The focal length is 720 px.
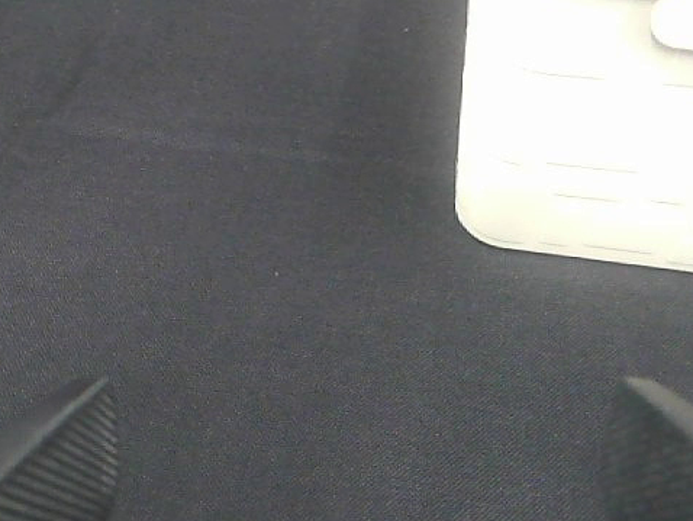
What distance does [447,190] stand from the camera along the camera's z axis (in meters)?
0.480

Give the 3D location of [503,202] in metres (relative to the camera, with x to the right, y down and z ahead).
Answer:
(0.087, -0.032, 0.401)

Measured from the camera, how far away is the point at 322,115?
52.2 centimetres

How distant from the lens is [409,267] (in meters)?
0.444

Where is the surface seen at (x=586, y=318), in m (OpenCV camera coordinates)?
(0.140, 0.034, 0.421)

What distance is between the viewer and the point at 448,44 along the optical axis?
570mm

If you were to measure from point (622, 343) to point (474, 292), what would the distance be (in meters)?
0.087

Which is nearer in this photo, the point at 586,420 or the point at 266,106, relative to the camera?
the point at 586,420

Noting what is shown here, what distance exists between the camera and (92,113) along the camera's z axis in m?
0.520

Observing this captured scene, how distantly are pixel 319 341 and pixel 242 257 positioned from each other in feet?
0.251

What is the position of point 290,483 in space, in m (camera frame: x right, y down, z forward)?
(-0.028, 0.111, 0.366)

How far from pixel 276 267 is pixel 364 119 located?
0.464 feet

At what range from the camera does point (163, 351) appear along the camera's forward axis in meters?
0.410

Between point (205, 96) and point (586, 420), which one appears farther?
point (205, 96)

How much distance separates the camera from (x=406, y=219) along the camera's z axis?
46.6 centimetres

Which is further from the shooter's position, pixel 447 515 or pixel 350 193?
pixel 350 193

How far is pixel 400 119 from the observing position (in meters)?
0.519

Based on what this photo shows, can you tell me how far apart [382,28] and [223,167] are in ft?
0.624

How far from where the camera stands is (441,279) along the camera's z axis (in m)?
0.438

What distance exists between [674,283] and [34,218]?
0.397m

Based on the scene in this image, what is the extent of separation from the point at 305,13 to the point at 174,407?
0.349 metres
